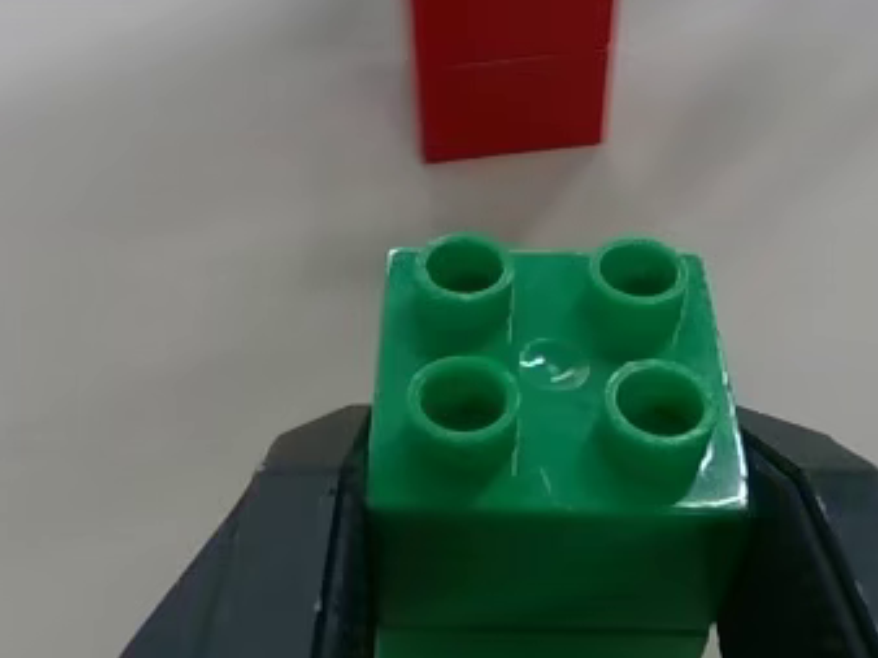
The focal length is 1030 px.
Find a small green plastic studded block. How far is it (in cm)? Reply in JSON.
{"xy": [557, 456], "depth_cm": 8.4}
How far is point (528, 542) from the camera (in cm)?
8.3
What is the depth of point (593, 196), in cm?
16.7
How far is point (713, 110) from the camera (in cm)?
17.9
